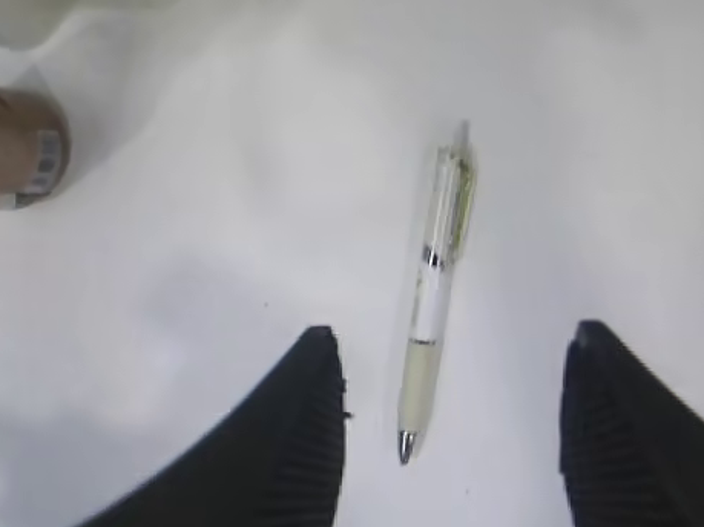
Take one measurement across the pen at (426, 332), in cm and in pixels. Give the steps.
Actual size ≈ 15.0 cm
Opposite edges: (403, 463), (465, 122)
Size in the image = √((465 − 403)² + (463 − 122)²) = 347 px
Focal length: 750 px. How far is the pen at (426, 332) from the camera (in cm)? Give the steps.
Distance = focal length × actual size / size in the image = 750 × 15.0 / 347 = 32.4 cm
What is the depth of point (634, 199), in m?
0.313
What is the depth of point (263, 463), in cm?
7.8
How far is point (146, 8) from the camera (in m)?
0.357
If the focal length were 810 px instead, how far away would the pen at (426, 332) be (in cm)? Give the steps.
Distance = focal length × actual size / size in the image = 810 × 15.0 / 347 = 35.0 cm
